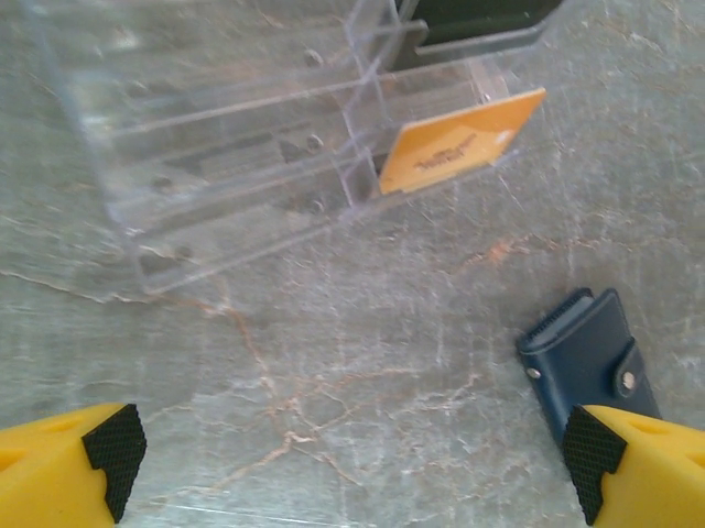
the orange credit card at pixel (463, 144) lateral position vs fingertips (mm; use signs: + is left)	-51
tool tip to the orange credit card at pixel (463, 144) along axis (mm)	139
